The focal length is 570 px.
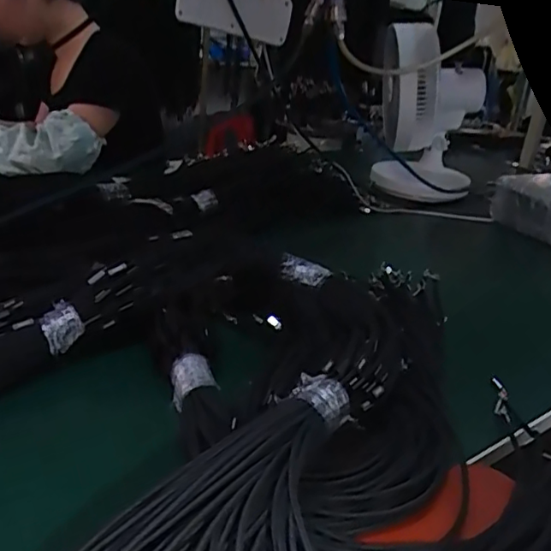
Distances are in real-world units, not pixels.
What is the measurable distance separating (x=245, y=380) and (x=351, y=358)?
4.06 inches

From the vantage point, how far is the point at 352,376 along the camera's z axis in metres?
0.424

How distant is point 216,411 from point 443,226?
73.8 cm

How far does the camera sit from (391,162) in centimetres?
115.4

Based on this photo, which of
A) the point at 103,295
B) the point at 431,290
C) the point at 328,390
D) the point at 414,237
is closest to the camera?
the point at 328,390

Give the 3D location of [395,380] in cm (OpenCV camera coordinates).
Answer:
(10.5, 9.2, 49.7)

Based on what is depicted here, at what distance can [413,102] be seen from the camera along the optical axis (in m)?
1.035

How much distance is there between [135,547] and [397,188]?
0.935 meters

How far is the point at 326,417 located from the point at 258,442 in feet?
0.195

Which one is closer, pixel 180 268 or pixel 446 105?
pixel 180 268

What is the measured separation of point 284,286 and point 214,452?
0.304 meters

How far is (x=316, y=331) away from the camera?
0.525m

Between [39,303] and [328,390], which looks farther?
[39,303]

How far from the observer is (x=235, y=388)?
1.622 feet

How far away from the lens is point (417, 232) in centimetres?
107.8

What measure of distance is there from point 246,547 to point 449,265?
0.829 metres

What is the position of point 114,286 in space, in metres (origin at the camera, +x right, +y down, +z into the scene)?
(-0.156, 0.010, 0.550)

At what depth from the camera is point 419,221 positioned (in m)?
1.087

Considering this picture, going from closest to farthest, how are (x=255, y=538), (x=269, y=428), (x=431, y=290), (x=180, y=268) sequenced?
(x=255, y=538) → (x=269, y=428) → (x=180, y=268) → (x=431, y=290)

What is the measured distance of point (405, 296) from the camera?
73.6 cm

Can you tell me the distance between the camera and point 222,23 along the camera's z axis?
950mm

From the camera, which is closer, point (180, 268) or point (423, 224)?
point (180, 268)

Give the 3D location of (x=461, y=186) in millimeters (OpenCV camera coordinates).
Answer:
(383, -184, 1171)
